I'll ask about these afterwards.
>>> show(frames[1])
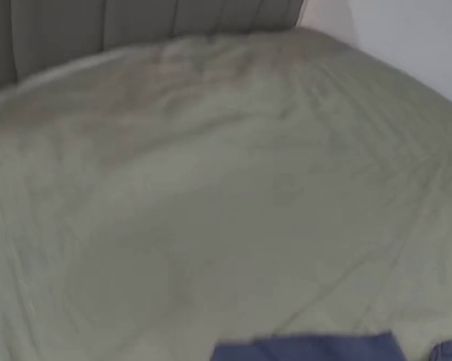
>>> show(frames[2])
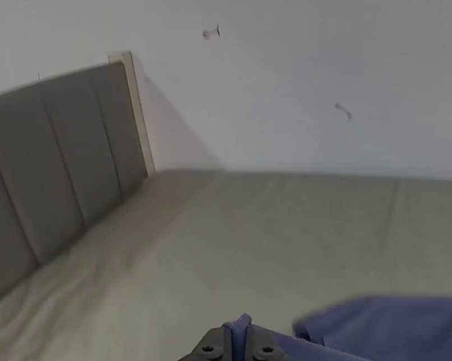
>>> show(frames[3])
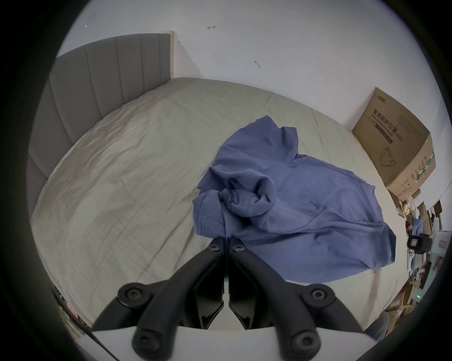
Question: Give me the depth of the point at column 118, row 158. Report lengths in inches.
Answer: Approx. 9.5 inches

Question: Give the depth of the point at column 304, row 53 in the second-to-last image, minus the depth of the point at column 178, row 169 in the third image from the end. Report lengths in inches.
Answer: 16.8 inches

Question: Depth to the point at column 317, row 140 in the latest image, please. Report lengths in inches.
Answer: Approx. 16.6 inches

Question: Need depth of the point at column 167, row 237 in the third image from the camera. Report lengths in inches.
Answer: Approx. 6.8 inches

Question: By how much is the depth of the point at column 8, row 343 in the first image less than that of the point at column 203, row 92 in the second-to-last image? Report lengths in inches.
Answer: 27.8 inches

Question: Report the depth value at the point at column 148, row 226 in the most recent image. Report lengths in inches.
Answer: Approx. 6.9 inches

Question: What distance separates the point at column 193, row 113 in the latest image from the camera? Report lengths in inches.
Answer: Approx. 15.1 inches

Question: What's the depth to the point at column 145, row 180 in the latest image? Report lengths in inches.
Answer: Approx. 8.8 inches

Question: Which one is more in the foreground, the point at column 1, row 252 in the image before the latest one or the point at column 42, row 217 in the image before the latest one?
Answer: The point at column 1, row 252 in the image before the latest one

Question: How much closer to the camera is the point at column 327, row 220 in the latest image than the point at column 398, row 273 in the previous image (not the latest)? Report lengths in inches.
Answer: 9.0 inches

